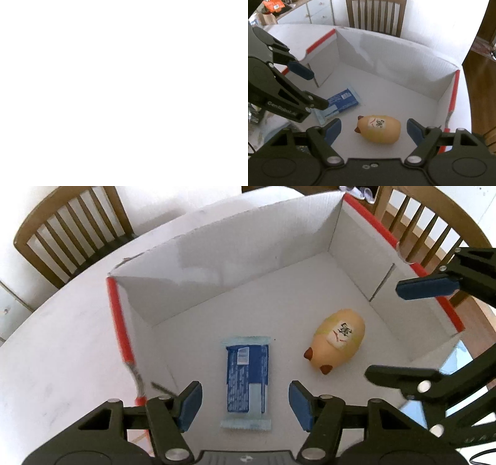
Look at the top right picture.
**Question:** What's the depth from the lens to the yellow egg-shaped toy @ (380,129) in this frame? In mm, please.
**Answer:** Roughly 197 millimeters.

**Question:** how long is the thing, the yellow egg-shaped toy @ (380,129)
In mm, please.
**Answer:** Roughly 69 millimeters.

